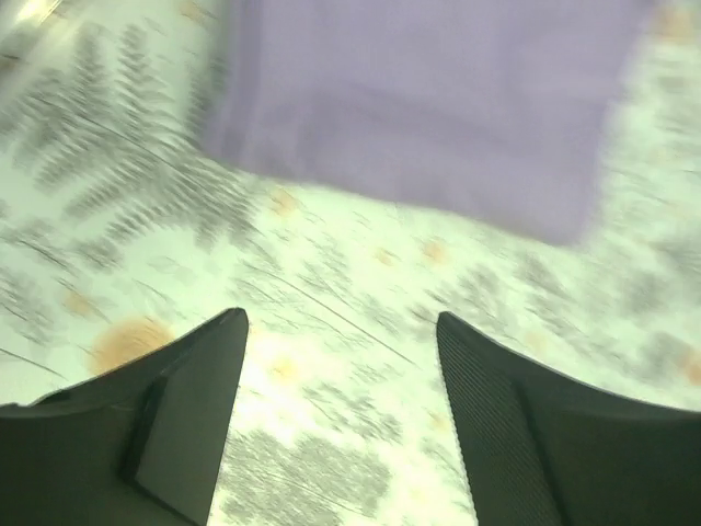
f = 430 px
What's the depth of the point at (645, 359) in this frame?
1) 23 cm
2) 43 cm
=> 2) 43 cm
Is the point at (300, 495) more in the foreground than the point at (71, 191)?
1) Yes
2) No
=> 2) No
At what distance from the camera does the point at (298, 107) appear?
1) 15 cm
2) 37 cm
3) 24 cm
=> 3) 24 cm
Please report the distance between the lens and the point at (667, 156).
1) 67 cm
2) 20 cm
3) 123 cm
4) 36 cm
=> 4) 36 cm
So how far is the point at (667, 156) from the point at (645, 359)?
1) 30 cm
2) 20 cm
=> 2) 20 cm
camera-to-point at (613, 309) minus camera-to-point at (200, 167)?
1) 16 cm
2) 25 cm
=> 1) 16 cm
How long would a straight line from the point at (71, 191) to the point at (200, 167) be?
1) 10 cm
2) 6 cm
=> 2) 6 cm
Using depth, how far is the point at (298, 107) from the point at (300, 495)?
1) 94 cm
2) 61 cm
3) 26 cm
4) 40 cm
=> 3) 26 cm
